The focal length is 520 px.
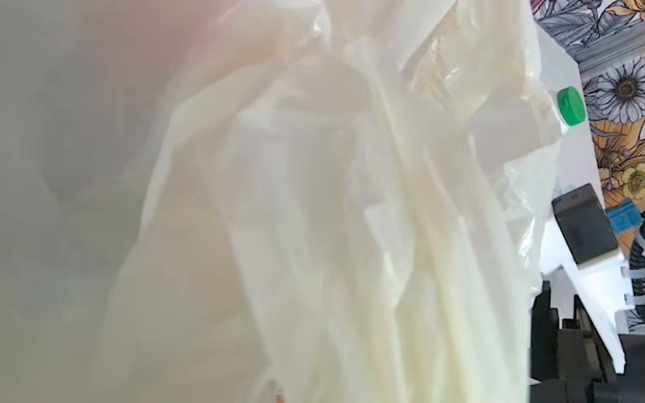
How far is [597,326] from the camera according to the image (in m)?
0.256

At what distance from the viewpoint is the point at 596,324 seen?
0.257 meters

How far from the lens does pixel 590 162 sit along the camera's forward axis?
0.795 m

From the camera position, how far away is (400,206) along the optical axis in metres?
0.075

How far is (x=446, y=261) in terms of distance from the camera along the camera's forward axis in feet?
0.239

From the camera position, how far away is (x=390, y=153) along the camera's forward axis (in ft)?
0.255

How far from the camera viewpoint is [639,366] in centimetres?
26.5

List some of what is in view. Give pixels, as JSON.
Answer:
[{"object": "bag", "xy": [194, 197]}]
